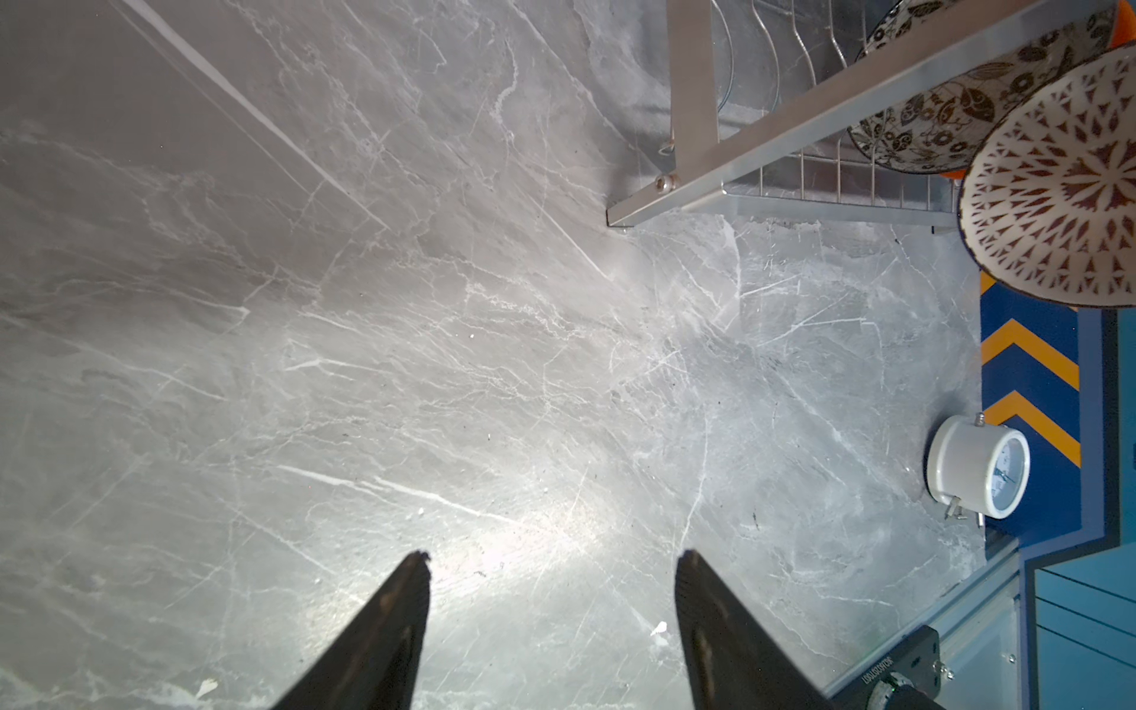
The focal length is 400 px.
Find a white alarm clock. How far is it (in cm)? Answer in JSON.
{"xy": [980, 454], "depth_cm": 37.0}
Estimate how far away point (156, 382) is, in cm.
16.1
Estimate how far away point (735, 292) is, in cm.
29.1
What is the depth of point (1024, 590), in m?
0.504
